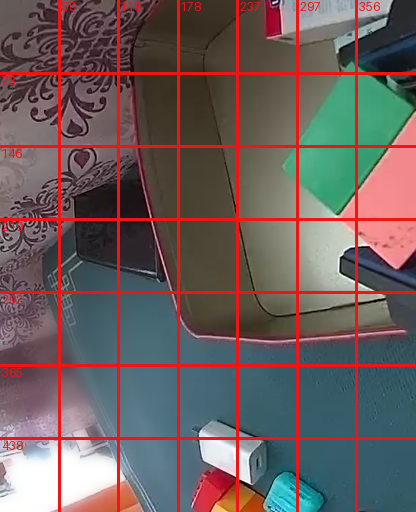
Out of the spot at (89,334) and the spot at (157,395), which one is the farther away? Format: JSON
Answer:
{"value": "spot at (89,334)"}
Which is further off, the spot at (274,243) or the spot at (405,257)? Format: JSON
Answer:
{"value": "spot at (274,243)"}
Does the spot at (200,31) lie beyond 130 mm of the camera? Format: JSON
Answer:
{"value": true}
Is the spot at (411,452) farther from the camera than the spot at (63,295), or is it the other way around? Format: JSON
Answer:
{"value": "spot at (63,295)"}
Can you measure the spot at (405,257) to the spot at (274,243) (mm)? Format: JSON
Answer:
{"value_mm": 160}
